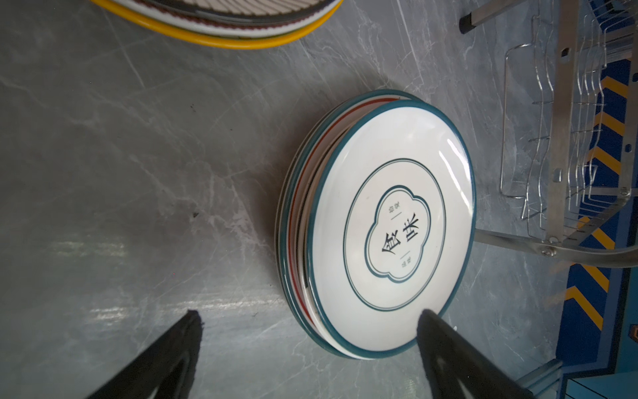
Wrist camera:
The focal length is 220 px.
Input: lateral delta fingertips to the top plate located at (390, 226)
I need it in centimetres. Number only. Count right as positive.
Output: +6.3
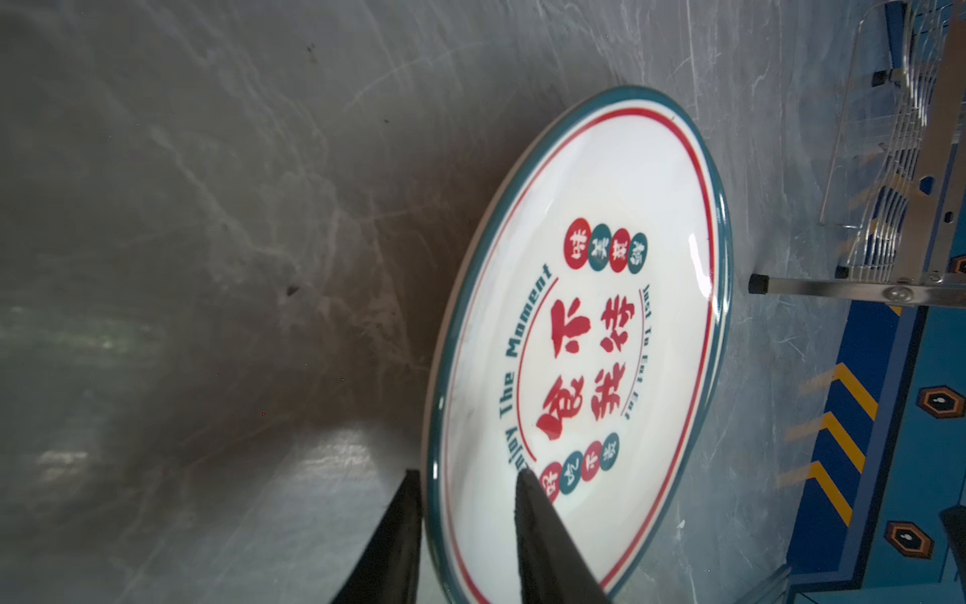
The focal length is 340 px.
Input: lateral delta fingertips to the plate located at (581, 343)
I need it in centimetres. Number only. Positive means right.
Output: +4.8
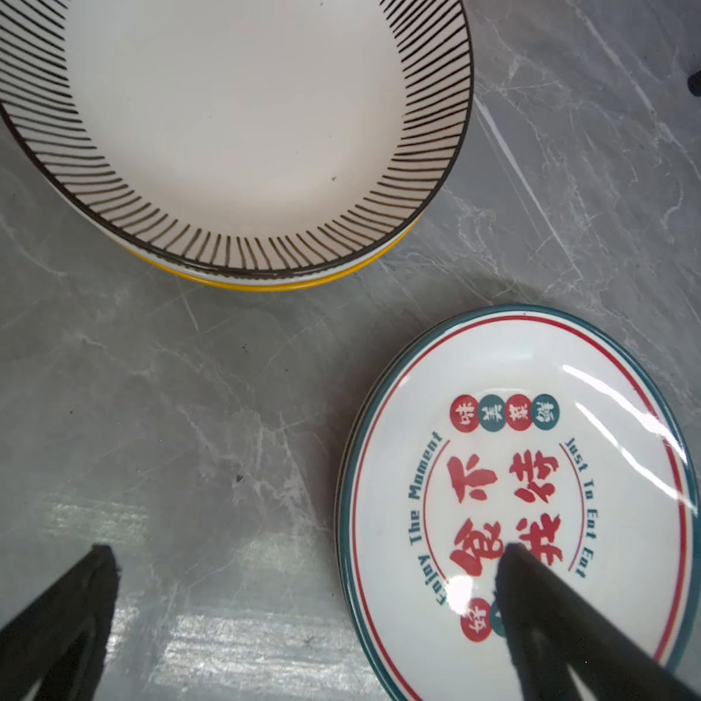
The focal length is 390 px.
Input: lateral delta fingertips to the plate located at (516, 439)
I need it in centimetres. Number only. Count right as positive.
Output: +11.0
